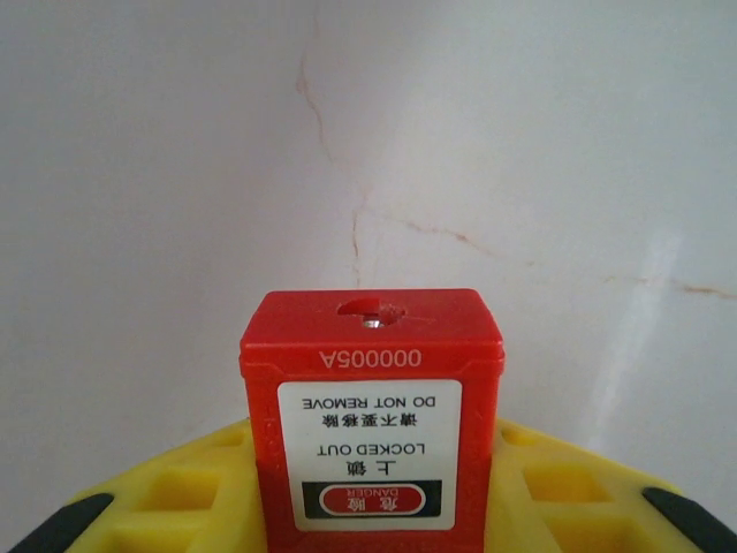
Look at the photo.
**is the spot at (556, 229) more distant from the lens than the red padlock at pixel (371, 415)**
yes

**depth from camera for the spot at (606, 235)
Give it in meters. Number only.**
0.144

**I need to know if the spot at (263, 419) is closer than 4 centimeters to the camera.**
no

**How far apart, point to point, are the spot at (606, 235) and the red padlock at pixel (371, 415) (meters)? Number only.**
0.113

